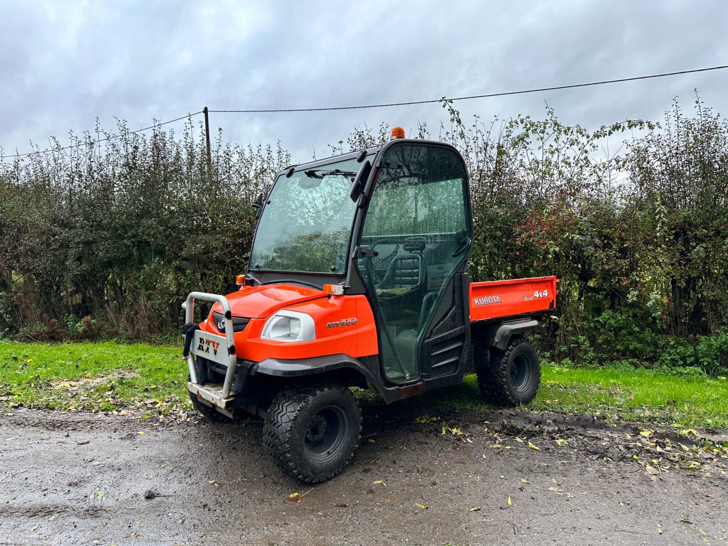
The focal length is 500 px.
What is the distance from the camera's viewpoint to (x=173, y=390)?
5504 mm

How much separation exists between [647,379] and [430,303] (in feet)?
12.4

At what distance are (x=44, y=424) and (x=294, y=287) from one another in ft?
9.23

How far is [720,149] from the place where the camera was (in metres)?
6.89

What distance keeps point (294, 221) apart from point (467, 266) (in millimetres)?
1545

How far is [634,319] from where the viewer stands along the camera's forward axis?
7152mm

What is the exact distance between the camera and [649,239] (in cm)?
694

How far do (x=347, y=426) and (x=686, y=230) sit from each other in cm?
590

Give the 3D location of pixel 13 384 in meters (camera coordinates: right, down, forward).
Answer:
(-3.96, 1.26, 5.69)

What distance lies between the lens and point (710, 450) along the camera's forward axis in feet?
12.8

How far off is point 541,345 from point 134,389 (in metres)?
5.60

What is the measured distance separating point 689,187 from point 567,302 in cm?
228

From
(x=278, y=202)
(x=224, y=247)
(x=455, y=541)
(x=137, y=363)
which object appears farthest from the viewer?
(x=224, y=247)

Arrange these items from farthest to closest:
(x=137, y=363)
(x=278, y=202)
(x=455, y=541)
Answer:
(x=137, y=363)
(x=278, y=202)
(x=455, y=541)

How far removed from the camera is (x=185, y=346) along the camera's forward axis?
12.8ft

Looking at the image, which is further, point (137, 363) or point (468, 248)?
point (137, 363)

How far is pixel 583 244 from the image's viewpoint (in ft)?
23.2

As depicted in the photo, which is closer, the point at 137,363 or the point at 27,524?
the point at 27,524

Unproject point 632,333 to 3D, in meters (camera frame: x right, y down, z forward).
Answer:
(3.80, 0.86, 7.14)

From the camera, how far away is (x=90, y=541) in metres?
2.76

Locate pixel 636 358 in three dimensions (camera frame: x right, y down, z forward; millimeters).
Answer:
(3854, 1210, 7125)

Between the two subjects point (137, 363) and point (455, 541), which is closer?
point (455, 541)

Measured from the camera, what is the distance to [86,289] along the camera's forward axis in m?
9.64
